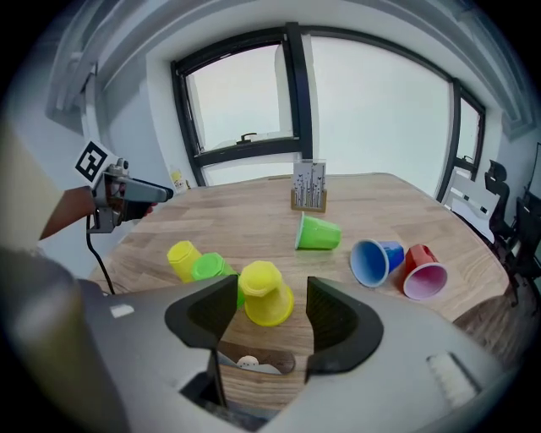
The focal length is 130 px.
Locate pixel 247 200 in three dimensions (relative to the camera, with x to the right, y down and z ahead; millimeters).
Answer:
(-95, -48, 477)

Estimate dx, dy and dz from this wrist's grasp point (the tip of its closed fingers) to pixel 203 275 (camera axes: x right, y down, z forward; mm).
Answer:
(-79, 24, 32)

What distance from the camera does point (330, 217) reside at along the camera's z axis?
32.3 cm

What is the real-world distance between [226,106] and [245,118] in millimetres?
180

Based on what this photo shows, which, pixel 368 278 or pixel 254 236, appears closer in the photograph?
pixel 368 278

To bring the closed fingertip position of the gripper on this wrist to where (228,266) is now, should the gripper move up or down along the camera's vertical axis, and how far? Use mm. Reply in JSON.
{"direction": "down", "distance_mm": 22}

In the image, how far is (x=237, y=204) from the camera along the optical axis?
0.464 meters

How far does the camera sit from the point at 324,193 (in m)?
0.329

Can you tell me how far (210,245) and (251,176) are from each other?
0.819 meters

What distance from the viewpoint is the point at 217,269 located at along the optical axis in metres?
0.145

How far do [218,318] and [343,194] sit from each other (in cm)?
48.4

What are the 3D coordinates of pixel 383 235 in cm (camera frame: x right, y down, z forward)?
(25.7, 5.1, 23.7)

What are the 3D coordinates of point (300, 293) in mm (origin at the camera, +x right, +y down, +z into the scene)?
(44, 124, 177)

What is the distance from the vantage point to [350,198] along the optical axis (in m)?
0.393

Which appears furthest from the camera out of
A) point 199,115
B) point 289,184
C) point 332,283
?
point 199,115

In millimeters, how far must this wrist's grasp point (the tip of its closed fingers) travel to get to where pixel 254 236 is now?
199

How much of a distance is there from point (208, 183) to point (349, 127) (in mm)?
1241

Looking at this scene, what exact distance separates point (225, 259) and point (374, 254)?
0.273m

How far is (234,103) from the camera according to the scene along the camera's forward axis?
0.744 meters

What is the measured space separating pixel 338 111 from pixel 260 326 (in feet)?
3.692

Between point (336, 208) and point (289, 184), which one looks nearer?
point (336, 208)

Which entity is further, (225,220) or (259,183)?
(259,183)

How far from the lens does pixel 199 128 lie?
0.841 meters

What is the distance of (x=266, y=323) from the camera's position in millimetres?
128

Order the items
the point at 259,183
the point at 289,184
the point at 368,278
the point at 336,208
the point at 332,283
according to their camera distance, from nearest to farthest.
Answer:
the point at 332,283 → the point at 368,278 → the point at 336,208 → the point at 289,184 → the point at 259,183

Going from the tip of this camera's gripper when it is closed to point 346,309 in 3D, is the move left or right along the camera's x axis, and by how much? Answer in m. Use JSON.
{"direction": "right", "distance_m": 0.043}

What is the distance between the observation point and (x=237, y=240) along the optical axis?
29.8 cm
